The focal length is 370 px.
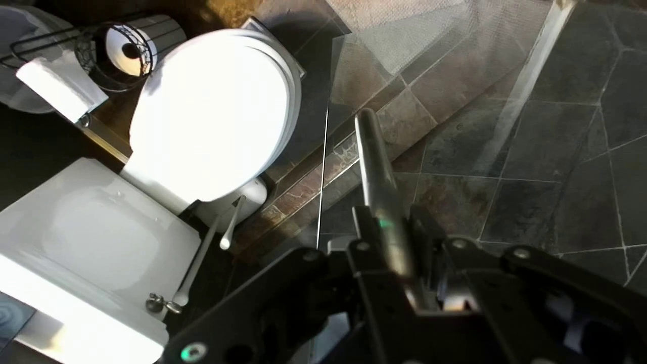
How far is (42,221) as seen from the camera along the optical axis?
79.4cm

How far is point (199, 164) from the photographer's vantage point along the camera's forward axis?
1.003 m

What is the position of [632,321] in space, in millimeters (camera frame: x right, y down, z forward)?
(76, 34, 92)

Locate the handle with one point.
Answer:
(378, 162)

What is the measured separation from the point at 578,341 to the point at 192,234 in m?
1.141

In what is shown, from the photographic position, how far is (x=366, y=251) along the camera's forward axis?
0.407ft

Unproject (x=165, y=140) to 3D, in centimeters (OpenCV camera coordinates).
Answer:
(-42.1, -11.5, 97.0)

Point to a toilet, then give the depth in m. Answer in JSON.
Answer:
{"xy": [217, 117], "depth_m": 0.931}

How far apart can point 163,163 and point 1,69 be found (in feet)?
1.712

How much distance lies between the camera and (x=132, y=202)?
3.390ft

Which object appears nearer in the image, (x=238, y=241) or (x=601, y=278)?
(x=601, y=278)

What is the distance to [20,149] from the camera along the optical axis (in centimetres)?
102.1

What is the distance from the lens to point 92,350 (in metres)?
0.804

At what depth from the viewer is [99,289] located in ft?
2.570

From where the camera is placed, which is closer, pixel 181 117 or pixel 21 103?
pixel 181 117

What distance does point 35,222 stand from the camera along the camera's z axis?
78.1 centimetres

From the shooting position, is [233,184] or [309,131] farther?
[309,131]

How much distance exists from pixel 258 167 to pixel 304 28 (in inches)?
19.48

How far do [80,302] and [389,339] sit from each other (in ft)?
2.795
